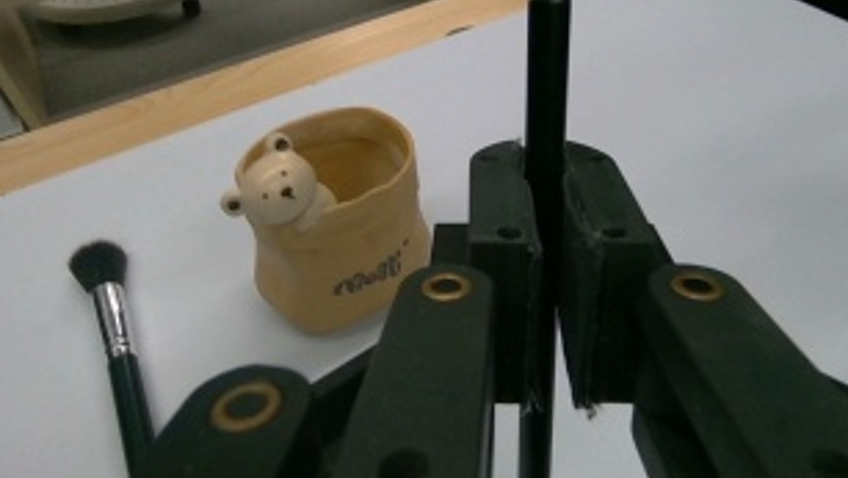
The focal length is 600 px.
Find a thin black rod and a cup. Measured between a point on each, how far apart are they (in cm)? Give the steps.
Thin black rod: at (548, 34), depth ≈ 9.0 cm
Cup: at (335, 222), depth ≈ 23.9 cm
Difference across the image ≈ 8.0 cm
Depth difference = 23.9 − 9.0 = 14.9 cm
Total distance = √(difference across the image² + depth difference²) = √(8.0² + 14.9²) = 16.9 cm
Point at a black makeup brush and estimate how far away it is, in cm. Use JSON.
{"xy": [114, 330], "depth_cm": 27.4}
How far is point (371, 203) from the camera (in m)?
0.245
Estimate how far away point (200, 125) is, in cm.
40.6
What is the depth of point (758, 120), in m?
0.394
